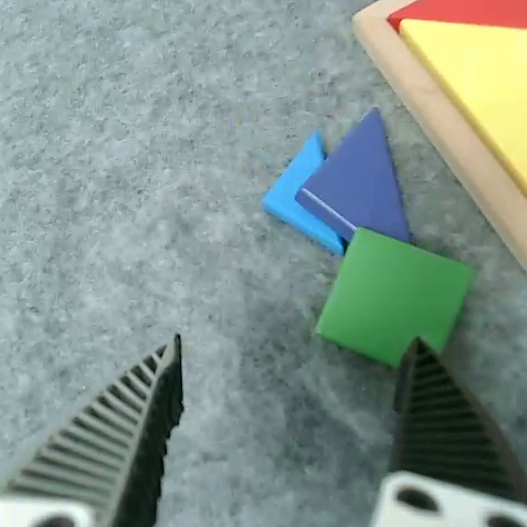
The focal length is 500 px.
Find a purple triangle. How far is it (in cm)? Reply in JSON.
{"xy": [357, 183], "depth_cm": 14.7}
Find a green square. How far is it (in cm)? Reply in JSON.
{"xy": [394, 294], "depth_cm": 13.0}
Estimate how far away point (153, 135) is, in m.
0.199
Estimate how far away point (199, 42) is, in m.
0.211
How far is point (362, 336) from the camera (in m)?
0.130
